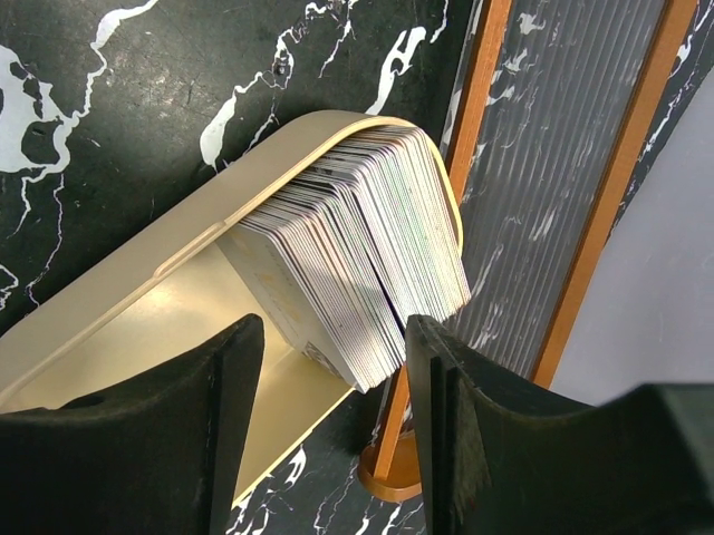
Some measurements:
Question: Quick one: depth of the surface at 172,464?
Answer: Approx. 7.0cm.

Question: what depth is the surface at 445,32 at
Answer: Approx. 20.3cm.

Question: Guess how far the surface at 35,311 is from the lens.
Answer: Approx. 14.0cm.

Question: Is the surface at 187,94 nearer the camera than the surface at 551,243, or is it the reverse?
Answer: The surface at 187,94.

